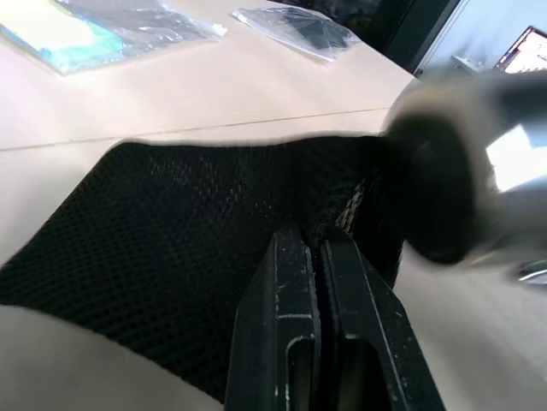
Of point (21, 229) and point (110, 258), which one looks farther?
point (21, 229)

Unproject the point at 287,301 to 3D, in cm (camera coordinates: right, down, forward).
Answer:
(0.2, 1.7, 6.1)

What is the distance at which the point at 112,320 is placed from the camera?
0.333ft

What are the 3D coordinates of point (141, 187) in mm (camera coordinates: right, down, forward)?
(-58, -8, 147)

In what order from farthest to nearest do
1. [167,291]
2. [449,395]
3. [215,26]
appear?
[215,26]
[449,395]
[167,291]

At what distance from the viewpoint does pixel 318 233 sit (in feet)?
0.259

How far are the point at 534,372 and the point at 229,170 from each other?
230 mm

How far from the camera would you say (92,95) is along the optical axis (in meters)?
0.259

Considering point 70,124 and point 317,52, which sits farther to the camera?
point 317,52

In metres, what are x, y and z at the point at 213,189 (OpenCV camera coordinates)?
(-0.024, -0.007, 0.135)

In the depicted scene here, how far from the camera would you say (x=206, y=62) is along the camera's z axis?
0.377 m

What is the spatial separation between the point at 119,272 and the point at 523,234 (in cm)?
11.9

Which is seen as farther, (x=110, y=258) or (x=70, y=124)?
(x=70, y=124)

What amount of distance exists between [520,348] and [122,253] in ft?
0.834

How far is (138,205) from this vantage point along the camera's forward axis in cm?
13.8

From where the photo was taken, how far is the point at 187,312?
0.321 feet

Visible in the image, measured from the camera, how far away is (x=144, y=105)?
10.80 inches

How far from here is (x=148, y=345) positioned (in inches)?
3.68

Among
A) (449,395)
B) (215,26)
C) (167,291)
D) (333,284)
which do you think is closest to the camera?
(333,284)

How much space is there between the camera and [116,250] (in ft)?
0.396

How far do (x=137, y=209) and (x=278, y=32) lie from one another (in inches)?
20.01

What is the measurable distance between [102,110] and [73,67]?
66mm

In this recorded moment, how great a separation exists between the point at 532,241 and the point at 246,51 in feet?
1.426
